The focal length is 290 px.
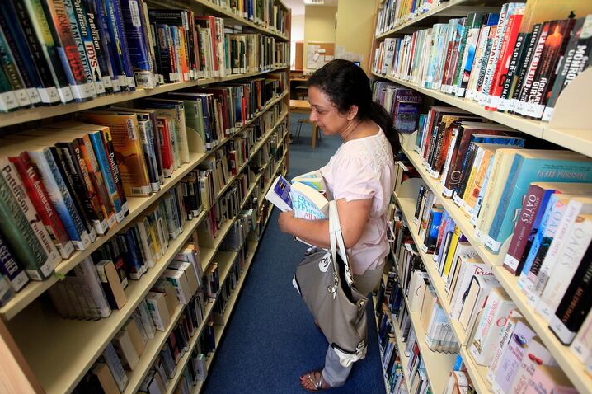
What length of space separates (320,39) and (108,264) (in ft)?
41.1

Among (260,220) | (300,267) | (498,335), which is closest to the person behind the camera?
(498,335)

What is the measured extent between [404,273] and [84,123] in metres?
1.62

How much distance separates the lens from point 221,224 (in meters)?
2.09

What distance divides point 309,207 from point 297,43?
9609 millimetres

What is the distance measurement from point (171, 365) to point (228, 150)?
1.36m

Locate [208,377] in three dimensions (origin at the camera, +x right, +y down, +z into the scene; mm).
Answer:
(-554, 1141, 1850)

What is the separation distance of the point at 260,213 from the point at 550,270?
2773 millimetres

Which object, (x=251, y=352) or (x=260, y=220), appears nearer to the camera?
(x=251, y=352)

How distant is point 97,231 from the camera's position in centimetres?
85

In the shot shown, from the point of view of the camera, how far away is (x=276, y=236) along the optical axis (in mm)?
3327

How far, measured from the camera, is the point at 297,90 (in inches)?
326

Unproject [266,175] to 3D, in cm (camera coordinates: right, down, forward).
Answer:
(-35, -25, 356)

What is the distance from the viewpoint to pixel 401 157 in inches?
88.3

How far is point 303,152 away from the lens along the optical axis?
625 cm

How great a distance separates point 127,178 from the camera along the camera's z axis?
1094mm

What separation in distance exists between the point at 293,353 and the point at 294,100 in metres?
6.70

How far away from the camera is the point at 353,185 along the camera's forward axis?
1.16m

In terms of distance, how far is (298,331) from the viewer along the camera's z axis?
2151 mm

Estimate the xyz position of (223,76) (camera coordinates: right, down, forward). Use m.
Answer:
(-0.45, -0.76, 1.85)

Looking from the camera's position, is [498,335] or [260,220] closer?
[498,335]

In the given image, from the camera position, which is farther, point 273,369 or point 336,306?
point 273,369

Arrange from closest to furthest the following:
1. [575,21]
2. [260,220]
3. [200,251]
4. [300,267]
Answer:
[575,21] → [300,267] → [200,251] → [260,220]
